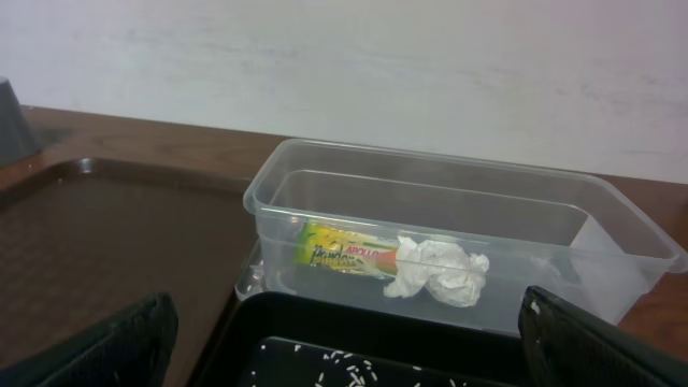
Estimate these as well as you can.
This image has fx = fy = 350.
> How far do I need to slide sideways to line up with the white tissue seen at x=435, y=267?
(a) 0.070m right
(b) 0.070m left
a
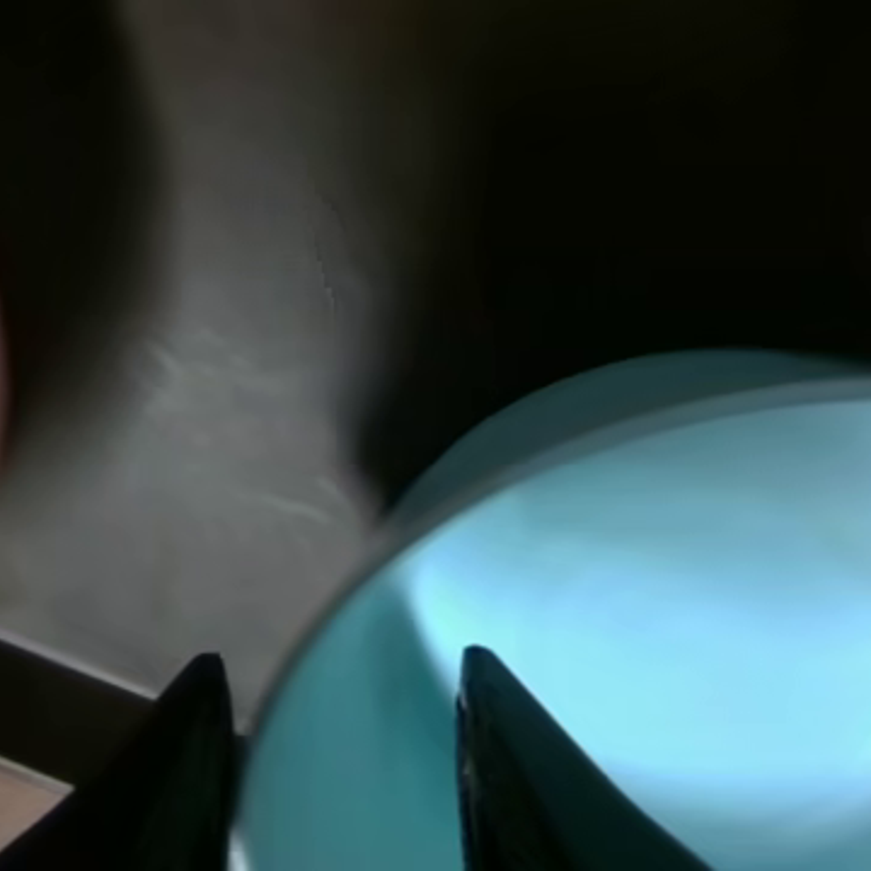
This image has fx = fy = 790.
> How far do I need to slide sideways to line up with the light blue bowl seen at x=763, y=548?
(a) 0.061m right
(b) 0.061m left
a
